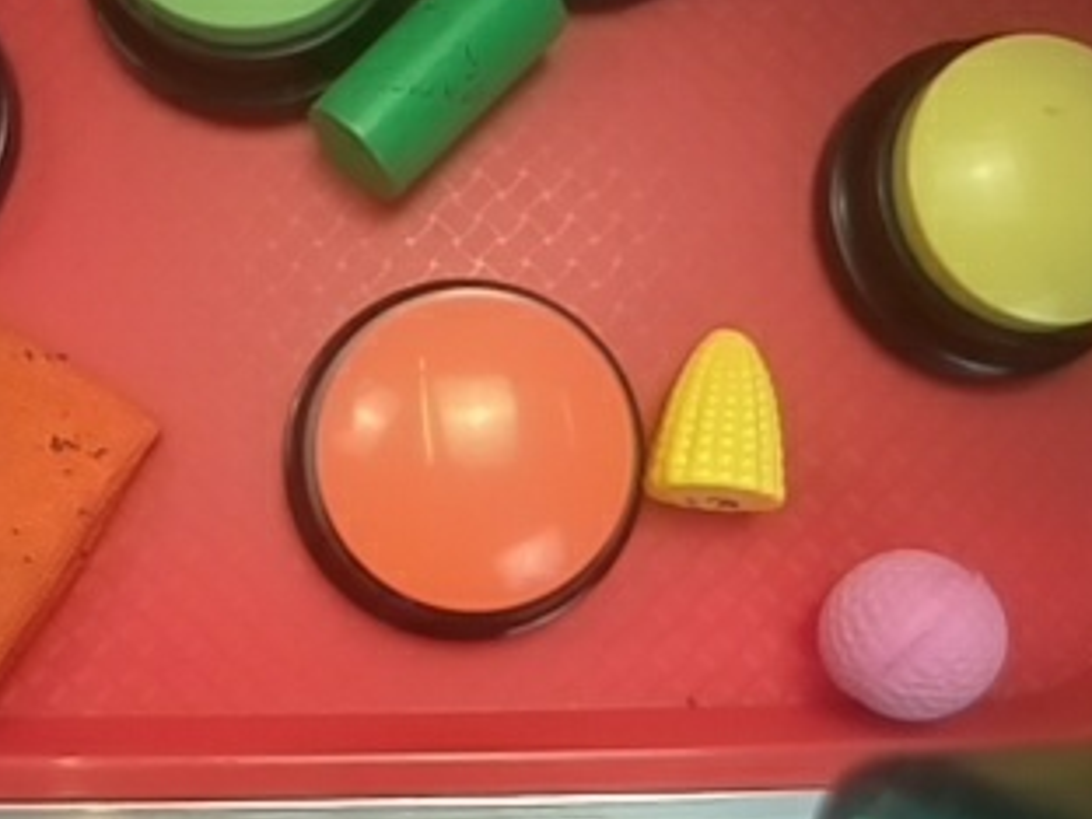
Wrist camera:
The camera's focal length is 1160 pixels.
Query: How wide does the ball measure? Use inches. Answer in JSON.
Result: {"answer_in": 1.7}
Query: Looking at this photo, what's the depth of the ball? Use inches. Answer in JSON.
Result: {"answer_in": 10.2}
